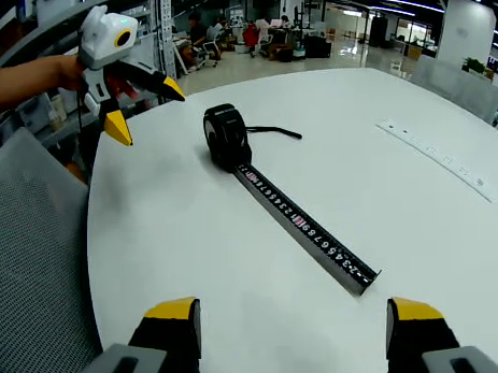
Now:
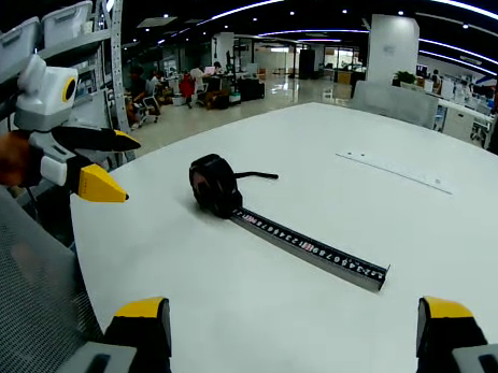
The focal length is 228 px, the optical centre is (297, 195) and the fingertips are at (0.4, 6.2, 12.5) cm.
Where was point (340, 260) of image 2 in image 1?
[328, 247]
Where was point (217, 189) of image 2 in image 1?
[223, 141]
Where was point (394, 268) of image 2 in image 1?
[385, 273]
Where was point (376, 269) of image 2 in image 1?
[364, 270]
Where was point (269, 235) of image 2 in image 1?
[264, 199]
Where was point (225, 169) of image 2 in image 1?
[237, 121]
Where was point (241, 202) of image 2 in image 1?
[250, 158]
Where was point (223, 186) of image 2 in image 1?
[229, 138]
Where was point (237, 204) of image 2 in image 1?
[245, 159]
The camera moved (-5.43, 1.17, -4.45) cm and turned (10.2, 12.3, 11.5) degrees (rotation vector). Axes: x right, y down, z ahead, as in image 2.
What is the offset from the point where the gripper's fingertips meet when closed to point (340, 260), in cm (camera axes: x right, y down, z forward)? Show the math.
In image 1: (328, 247)
Lens distortion: small
With the camera's turn undone = (328, 247) rotated by (-10.2, -12.3, -11.5) degrees = (294, 288)
Disparity in x = 294 - 340 = -46 px
Pixels from centre = 294 - 297 = -3 px
Depth = (focal length · move right - pixels from centre · move ahead) / disparity = (228 · (-5.43) - (-3) · (-4.45)) / (-46) = (-1238.04 - 13.35) / (-46) = -1251.39 / (-46) = 27.2 cm
Right of the camera ≈ 5.3 cm
Down from the camera ≈ 8.2 cm
Offset = (right, down, depth) - fingertips = (5.3, 8.2, 27.2) - (0.4, 6.2, 12.5) = (4.9, 2.0, 14.7) cm
Would the fingertips close on that exact spot? no
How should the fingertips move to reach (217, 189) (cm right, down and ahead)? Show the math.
In image 1: (223, 141)
Lens distortion: small
With the camera's turn undone = (223, 141) rotated by (-10.2, -12.3, -11.5) degrees = (160, 201)
Disparity in x = 160 - 217 = -57 px
Pixels from centre = 160 - 297 = -137 px
Depth = (focal length · move right - pixels from centre · move ahead) / disparity = (228 · (-5.43) - (-137) · (-4.45)) / (-57) = (-1238.04 - 609.65) / (-57) = -1847.69 / (-57) = 32.4 cm
Right of the camera ≈ -11.9 cm
Down from the camera ≈ -0.8 cm
Offset = (right, down, depth) - fingertips = (-11.9, -0.8, 32.4) - (0.4, 6.2, 12.5) = (-12.3, -7.0, 19.9) cm
Would the fingertips close on that exact spot? no
